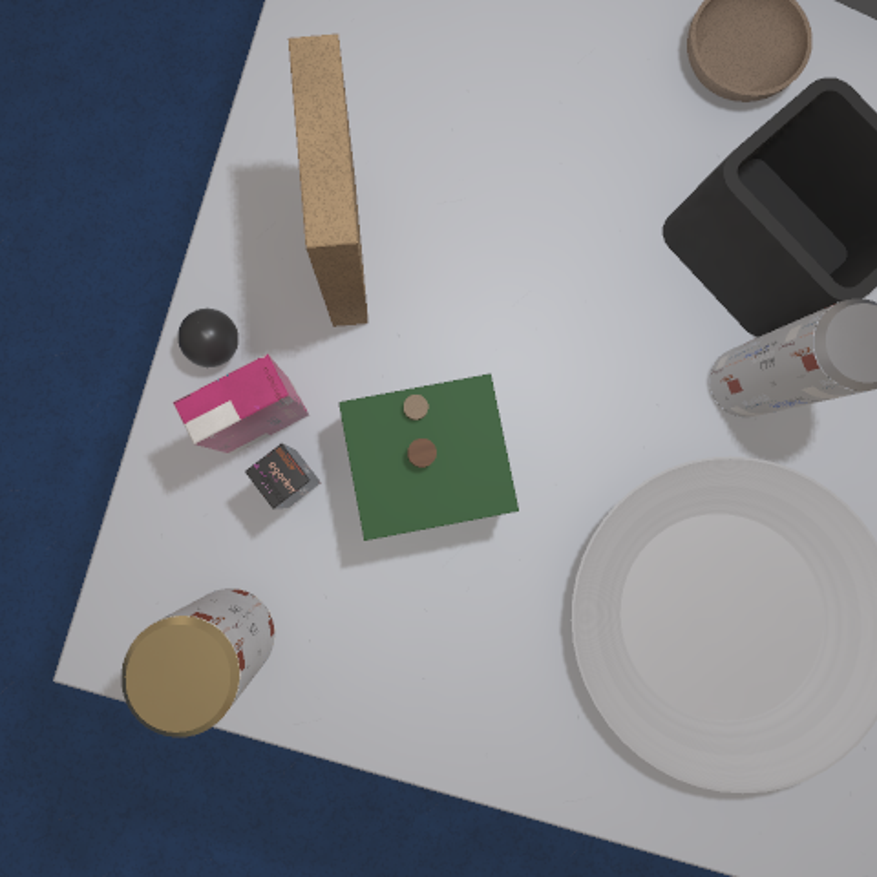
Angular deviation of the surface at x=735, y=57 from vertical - 90°
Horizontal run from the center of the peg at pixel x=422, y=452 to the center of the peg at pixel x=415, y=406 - 30 millimeters
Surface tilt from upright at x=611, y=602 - 64°
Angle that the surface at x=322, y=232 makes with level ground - 0°
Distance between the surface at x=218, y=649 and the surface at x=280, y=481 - 110 millimeters
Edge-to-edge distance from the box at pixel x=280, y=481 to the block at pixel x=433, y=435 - 27 millimeters
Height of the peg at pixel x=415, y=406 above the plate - 7 millimeters
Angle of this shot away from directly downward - 6°
